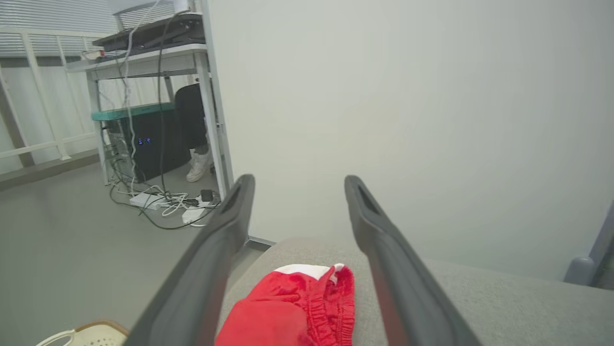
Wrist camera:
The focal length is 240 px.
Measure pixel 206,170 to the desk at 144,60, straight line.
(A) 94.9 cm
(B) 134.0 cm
A
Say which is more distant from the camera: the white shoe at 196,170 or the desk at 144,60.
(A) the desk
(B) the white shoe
B
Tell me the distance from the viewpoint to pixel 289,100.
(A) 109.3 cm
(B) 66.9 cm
B
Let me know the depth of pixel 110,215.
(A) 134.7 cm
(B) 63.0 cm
A
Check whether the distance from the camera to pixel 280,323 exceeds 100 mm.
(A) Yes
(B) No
A
